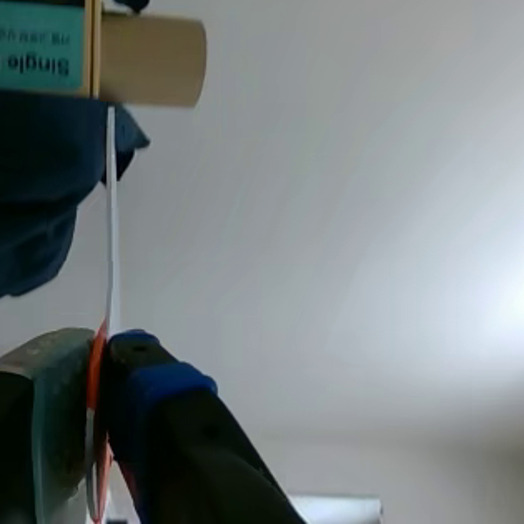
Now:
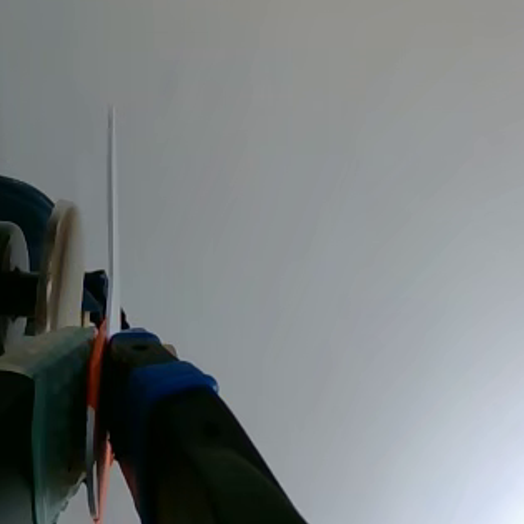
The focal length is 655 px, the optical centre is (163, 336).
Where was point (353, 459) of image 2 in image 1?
[387, 170]
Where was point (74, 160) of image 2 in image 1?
out of view
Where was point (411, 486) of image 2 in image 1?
[445, 200]
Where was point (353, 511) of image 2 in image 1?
[380, 224]
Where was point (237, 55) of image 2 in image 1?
out of view
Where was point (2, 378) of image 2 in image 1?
on the gripper
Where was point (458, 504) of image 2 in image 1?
[490, 220]
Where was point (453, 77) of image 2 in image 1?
out of view
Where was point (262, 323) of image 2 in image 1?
[303, 6]
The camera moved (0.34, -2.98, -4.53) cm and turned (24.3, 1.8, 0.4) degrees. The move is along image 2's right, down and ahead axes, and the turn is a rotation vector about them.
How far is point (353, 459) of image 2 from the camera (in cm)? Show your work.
Match in image 1: (387, 170)
Lens distortion: small
Corrected for the turn = (387, 170) rotated by (-24.3, -1.8, -0.4) degrees = (361, 451)
Shift in x = 361 - 353 = 8 px, too small to triangulate
Estimated depth: about 136.2 cm
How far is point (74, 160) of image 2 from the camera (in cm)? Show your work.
Match in image 1: out of view, so can't triangulate
Estimated depth: about 99.0 cm
